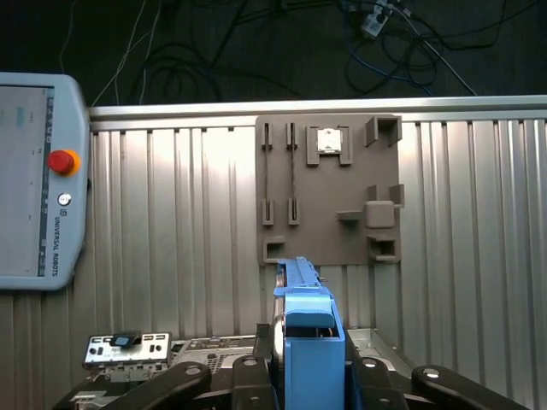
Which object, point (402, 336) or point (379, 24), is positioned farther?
point (379, 24)

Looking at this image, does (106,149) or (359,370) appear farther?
(106,149)

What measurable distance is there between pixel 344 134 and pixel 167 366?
1.204ft

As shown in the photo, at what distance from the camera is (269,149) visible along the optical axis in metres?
0.486

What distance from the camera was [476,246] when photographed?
49.2cm

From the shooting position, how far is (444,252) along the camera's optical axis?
0.491 metres

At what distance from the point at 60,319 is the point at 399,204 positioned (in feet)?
1.648

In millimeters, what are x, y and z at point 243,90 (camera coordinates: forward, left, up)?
(1299, 116, 458)

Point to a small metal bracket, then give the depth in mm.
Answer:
(128, 350), 355 mm

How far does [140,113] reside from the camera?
0.492 m

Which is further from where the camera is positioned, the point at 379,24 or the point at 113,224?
the point at 379,24

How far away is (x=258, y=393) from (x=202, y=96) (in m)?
1.326

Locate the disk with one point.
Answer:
[279,335]

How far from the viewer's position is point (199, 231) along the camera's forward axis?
1.600ft

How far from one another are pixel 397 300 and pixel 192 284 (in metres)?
0.297

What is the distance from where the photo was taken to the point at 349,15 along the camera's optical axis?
130.6cm

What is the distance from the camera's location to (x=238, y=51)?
1301mm

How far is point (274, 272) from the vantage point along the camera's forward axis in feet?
1.600

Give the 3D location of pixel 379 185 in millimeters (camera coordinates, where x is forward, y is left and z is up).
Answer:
(485, -152, 34)

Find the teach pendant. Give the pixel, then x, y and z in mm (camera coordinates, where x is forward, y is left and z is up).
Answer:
(38, 179), at (456, 319, 40)
